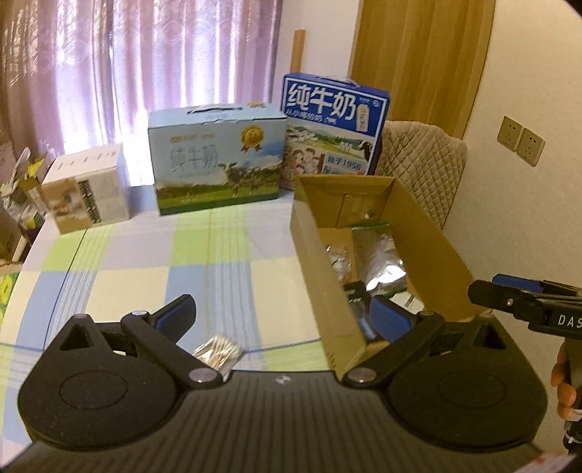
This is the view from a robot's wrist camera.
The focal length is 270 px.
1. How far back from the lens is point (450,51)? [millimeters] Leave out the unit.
555
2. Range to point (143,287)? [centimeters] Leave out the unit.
41.1
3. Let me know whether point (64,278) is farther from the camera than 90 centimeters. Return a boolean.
false
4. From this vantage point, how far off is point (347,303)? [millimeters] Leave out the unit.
282
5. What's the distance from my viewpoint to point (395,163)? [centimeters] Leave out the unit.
71.1
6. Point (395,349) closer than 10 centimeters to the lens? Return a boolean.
true
